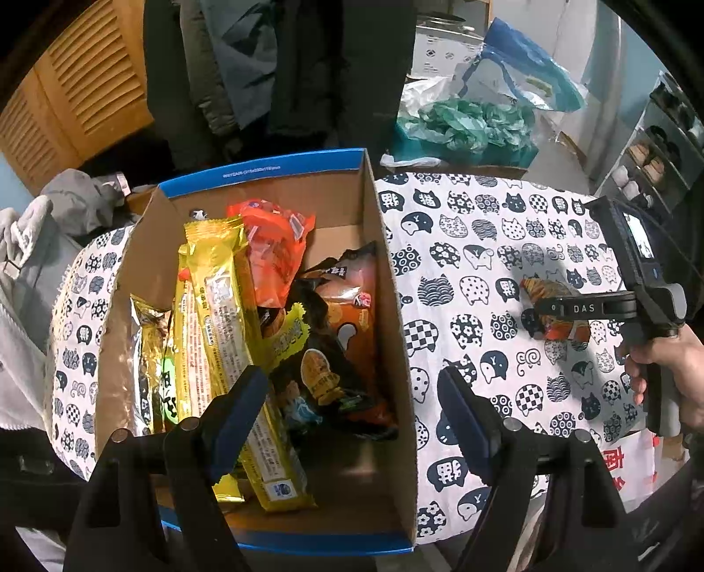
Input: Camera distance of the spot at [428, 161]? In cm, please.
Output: 42.7
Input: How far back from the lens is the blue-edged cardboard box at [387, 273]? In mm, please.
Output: 174
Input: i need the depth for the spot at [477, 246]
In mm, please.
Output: 300
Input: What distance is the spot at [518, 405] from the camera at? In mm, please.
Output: 218
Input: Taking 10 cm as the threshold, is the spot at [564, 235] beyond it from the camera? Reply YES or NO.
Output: YES
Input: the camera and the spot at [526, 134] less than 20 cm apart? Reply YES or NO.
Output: NO
